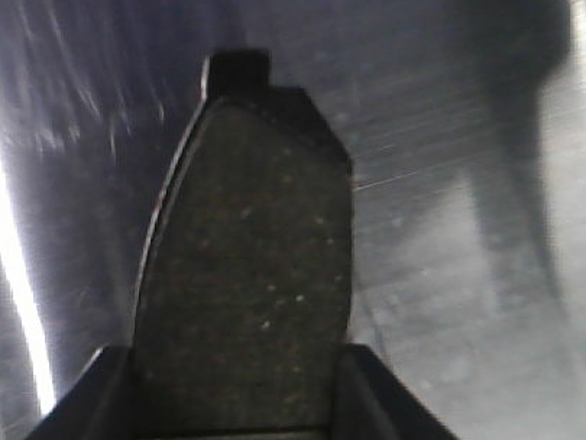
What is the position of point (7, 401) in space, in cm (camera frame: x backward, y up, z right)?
(-22.6, -5.9, -9.2)

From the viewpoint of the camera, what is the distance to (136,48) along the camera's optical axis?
0.243 meters

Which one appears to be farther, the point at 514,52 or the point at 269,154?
the point at 514,52

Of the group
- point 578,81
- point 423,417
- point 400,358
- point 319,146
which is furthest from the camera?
point 578,81

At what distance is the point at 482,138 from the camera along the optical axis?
259 millimetres

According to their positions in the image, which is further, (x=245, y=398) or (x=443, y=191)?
(x=443, y=191)

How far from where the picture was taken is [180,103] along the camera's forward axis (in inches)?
9.62

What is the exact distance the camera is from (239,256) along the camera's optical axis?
11.7 centimetres

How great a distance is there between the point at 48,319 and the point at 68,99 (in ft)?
0.244

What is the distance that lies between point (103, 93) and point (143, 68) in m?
0.016

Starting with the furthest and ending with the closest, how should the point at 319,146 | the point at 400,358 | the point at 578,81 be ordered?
the point at 578,81 > the point at 400,358 > the point at 319,146

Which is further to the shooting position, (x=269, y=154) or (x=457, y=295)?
(x=457, y=295)

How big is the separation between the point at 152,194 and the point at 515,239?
127 mm

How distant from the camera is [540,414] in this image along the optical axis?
9.84 inches

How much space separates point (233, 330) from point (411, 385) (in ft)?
0.457

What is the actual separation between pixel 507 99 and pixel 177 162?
0.174 metres

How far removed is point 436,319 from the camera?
0.815 feet

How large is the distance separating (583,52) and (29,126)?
0.643 ft

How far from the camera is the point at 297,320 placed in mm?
119

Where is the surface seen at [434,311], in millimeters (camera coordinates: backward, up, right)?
(-249, -31, 48)

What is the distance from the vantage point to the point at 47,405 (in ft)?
0.741

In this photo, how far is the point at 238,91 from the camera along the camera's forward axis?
4.57 inches

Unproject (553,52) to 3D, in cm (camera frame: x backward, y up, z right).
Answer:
(-26.3, 5.9, 9.2)
